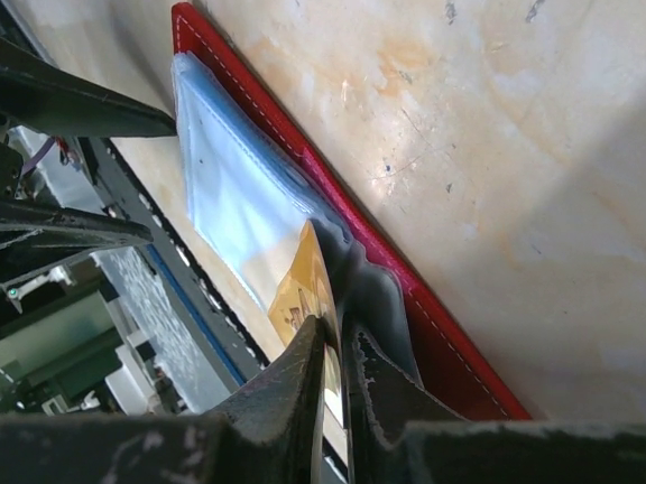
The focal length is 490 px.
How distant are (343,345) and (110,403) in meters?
1.046

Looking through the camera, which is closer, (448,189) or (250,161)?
(448,189)

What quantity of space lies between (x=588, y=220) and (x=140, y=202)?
310mm

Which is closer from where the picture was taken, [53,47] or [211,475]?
[211,475]

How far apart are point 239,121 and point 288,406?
0.077 m

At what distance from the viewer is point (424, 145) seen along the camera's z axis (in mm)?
91

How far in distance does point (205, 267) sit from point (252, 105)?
0.168 metres

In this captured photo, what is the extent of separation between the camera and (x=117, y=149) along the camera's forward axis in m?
0.332

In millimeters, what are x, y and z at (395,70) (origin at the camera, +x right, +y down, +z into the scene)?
(13, -31, 88)

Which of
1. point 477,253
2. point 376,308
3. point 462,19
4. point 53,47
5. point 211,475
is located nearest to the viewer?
point 211,475

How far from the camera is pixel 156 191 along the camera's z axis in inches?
11.33

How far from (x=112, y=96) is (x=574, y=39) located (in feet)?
0.551

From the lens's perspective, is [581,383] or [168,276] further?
[168,276]

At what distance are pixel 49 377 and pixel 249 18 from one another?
6072 mm

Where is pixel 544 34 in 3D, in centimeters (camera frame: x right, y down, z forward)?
(2.9, -2.7, 6.3)

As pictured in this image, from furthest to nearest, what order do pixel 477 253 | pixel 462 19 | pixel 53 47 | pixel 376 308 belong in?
pixel 53 47, pixel 376 308, pixel 477 253, pixel 462 19

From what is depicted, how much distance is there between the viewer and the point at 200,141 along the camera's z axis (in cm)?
15.1

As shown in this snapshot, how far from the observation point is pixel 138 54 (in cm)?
19.8

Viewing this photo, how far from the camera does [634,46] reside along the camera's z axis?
0.179 feet

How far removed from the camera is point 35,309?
202.87 inches

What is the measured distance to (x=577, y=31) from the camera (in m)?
0.059

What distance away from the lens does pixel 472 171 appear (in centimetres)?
8.4

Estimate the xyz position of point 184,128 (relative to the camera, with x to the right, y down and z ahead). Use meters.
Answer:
(-0.043, -0.035, 0.154)
